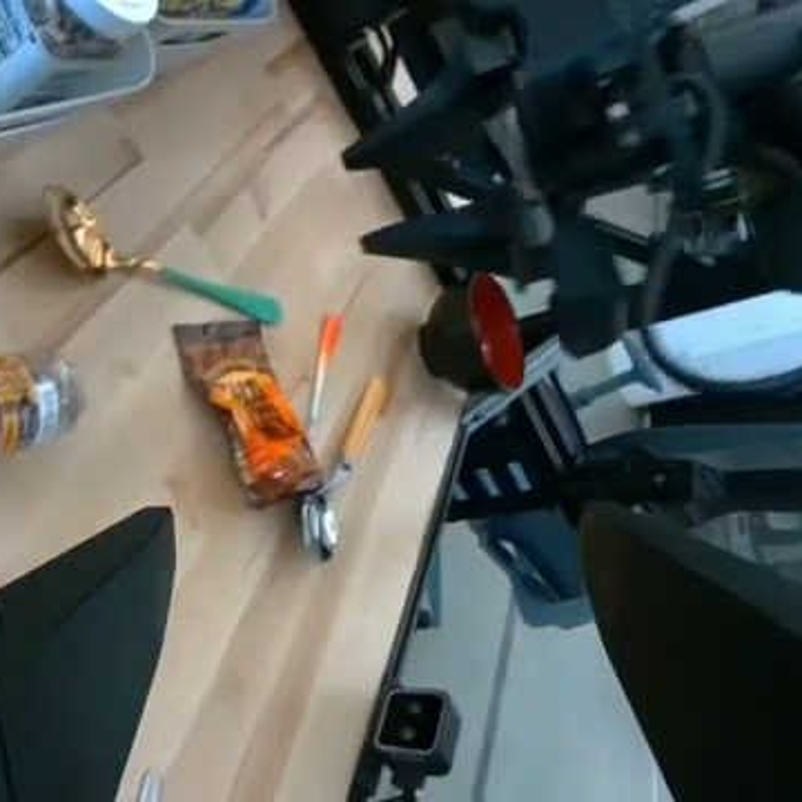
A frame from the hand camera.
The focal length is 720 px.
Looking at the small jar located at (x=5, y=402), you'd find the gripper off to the right in this shot.
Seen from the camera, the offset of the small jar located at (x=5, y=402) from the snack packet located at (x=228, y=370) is 2.6 in to the left, 0.8 in down and 6.6 in back.
